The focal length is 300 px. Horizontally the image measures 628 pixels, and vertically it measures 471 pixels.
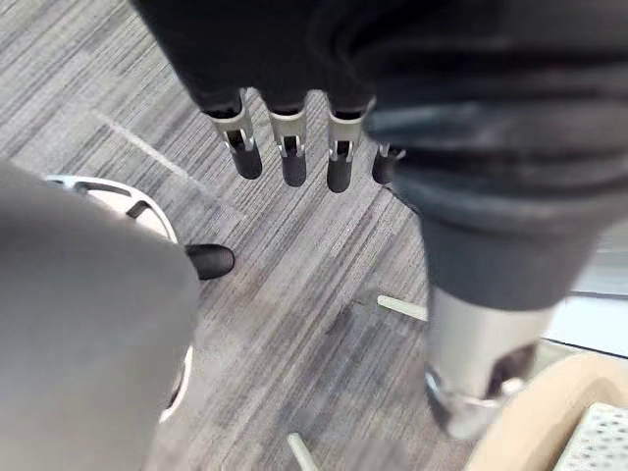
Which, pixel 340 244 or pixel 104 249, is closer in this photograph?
pixel 104 249

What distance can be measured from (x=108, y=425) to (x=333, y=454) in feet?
2.071

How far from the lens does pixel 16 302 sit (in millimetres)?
109

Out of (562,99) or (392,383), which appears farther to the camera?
(392,383)

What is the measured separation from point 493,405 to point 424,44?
0.328 ft

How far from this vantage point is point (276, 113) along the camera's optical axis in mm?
132

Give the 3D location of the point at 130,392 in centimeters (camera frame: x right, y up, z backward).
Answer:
(-9.6, -7.5, -15.0)

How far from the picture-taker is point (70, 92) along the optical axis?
0.511 m

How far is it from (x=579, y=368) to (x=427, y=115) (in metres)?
0.392

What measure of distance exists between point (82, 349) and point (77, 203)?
0.233 ft

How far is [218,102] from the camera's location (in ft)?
0.356

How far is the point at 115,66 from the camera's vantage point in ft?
1.759

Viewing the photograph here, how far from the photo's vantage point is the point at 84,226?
14.1 centimetres

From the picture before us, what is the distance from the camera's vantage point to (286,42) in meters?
0.060

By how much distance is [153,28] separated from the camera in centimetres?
6.1

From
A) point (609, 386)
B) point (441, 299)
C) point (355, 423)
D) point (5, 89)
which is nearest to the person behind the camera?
point (441, 299)

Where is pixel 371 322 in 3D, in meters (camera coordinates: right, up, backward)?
(0.116, -0.179, -0.683)

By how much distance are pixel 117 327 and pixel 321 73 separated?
143 mm

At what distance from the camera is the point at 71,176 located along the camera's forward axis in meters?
0.506

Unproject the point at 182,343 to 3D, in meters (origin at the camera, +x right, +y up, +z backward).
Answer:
(-0.089, -0.064, -0.192)

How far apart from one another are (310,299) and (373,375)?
233 mm

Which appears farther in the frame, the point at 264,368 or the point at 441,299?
the point at 264,368

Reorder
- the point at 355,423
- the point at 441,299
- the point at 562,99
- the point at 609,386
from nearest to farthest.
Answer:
the point at 562,99
the point at 441,299
the point at 609,386
the point at 355,423
